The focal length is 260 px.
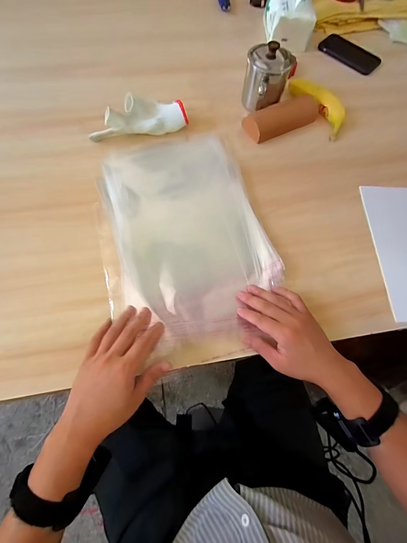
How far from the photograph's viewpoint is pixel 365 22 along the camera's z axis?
2.353 feet

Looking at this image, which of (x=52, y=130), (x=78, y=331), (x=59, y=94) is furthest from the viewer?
(x=59, y=94)

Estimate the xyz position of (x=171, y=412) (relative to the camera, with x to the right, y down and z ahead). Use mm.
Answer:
(-133, 579, 1092)

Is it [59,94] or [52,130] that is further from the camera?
[59,94]

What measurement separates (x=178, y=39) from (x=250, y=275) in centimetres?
73.2

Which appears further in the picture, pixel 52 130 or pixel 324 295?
pixel 52 130

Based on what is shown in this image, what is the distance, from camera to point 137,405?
0.33 meters

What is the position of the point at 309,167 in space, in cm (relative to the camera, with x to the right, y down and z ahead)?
(22.4, -22.1, 56.3)

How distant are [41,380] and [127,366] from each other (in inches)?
6.01

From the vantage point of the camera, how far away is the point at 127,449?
18.45 inches

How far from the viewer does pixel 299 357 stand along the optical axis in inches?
13.55

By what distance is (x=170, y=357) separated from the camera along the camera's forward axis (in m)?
0.38

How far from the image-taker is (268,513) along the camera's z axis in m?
0.32

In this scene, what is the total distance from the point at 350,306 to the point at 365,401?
6.13 inches

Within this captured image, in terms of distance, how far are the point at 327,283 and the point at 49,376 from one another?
453 millimetres

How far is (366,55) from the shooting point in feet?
2.19

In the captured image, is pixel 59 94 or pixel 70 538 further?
pixel 70 538

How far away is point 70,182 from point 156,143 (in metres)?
0.19

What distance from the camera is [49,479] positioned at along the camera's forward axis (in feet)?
0.90

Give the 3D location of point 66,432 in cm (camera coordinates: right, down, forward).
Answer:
(-14.7, 17.3, 28.4)

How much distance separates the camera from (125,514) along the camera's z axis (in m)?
0.43

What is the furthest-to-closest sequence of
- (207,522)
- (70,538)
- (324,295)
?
(70,538) > (324,295) > (207,522)

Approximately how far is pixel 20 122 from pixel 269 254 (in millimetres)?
604
